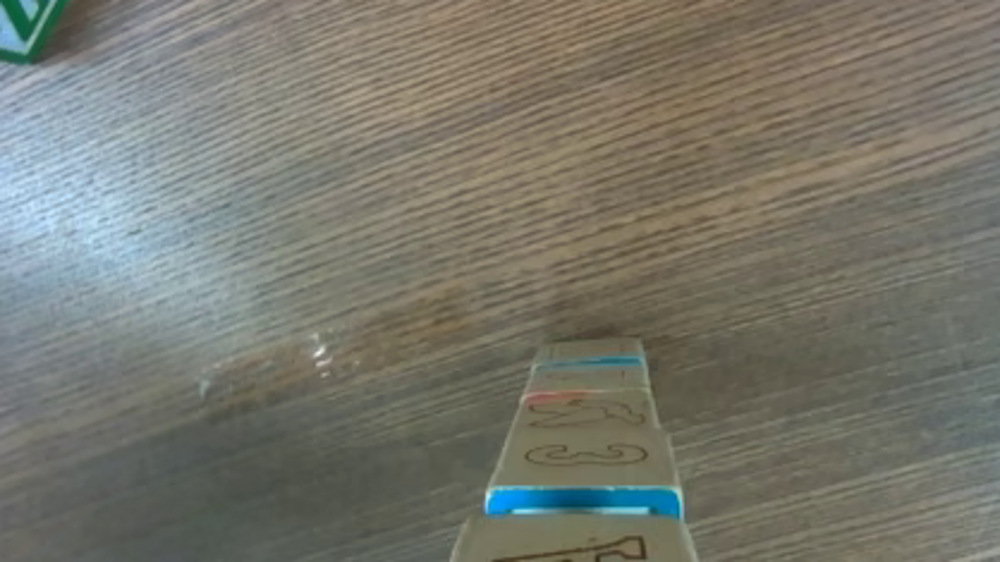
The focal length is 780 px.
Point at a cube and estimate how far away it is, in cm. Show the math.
Pixel: (589, 462)
Endpoints: (504, 451), (671, 453)
Size in the image = sqrt((671 - 504)^2 + (453 - 451)^2) = 167 px
Actual size ≈ 2.8 cm
Distance from the camera = focal length * actual size / size in the image = 780 * 2.8 / 167 = 13.1 cm
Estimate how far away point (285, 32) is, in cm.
21.7
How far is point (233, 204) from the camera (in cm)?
22.9
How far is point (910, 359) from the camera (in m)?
0.23
